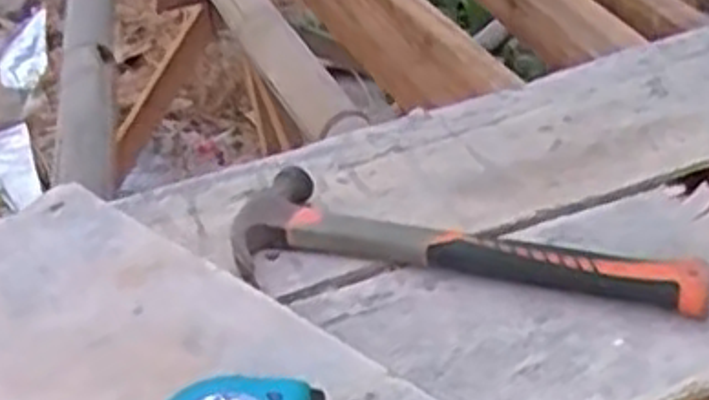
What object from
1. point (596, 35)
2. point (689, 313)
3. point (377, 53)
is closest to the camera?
point (689, 313)

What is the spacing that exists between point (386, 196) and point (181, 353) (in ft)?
0.783

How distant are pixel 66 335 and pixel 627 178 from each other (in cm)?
42.1

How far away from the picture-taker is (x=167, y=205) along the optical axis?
920mm

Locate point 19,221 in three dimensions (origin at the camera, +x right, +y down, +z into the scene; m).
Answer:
(-0.265, 0.017, 0.884)

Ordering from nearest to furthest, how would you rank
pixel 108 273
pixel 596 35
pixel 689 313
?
pixel 689 313 < pixel 108 273 < pixel 596 35

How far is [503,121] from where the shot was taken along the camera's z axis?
3.124 ft

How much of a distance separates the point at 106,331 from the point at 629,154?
16.45 inches

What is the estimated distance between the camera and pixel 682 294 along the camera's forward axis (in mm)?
676

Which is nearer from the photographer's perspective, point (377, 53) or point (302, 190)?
point (302, 190)

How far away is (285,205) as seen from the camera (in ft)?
2.701

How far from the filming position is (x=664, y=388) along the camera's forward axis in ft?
2.086

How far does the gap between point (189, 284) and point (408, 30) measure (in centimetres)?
57.9

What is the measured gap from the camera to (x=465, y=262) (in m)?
0.753

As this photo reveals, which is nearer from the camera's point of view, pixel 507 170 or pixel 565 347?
pixel 565 347

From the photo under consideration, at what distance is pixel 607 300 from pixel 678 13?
0.530 metres

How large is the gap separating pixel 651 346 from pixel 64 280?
404mm

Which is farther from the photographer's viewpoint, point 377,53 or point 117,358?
point 377,53

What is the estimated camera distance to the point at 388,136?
96.0cm

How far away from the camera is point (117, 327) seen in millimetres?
738

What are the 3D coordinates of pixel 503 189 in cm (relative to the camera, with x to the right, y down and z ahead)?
(11.4, -0.8, 85.8)

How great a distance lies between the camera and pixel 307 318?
0.746 m

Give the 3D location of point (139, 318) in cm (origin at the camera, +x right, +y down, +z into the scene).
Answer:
(-14.4, 7.9, 74.7)
